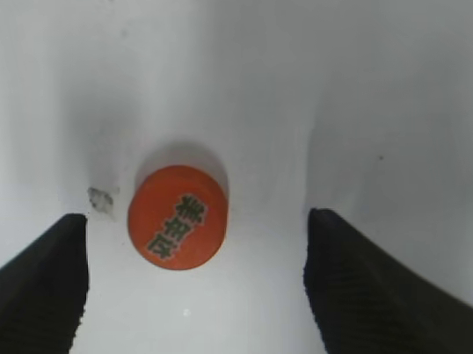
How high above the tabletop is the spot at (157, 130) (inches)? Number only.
0.0
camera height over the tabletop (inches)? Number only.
4.7
